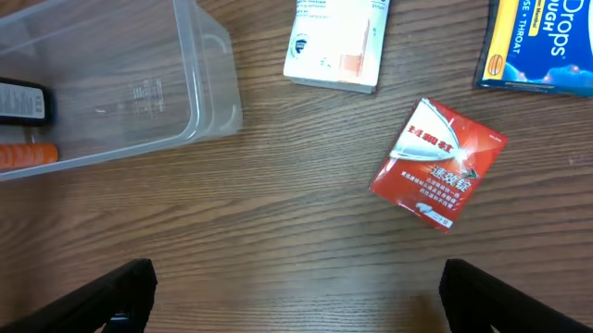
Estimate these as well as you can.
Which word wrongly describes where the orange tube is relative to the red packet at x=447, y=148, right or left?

right

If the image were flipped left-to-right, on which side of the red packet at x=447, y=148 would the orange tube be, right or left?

right

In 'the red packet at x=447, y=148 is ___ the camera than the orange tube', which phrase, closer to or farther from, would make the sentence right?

closer to

